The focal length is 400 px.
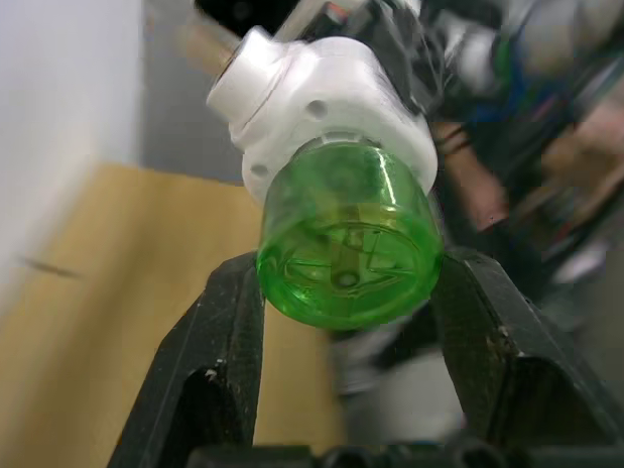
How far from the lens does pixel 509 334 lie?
0.206 ft

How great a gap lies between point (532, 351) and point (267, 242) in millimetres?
55

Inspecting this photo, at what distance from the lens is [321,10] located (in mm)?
147

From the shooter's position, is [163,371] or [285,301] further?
[285,301]

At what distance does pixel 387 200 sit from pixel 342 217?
1.1cm

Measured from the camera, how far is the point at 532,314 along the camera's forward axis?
0.067 meters

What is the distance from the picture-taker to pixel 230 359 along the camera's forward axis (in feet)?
0.206

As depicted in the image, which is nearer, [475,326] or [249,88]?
[475,326]

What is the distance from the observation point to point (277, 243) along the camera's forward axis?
0.089 m

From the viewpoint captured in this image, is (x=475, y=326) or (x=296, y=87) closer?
(x=475, y=326)

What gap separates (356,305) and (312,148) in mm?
42

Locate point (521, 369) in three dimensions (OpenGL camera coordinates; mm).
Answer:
(32, -21, -60)

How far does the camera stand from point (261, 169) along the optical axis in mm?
117

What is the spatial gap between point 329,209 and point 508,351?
42 mm

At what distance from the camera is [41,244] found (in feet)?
1.383

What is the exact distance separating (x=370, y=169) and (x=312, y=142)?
0.83 inches

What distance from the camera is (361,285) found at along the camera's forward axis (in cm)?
9.6

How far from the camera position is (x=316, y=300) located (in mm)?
99

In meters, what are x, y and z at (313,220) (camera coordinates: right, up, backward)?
(0.000, 0.003, -0.085)

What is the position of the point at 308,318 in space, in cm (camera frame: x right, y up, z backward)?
(-0.1, -2.1, -10.1)

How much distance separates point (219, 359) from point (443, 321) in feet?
0.174
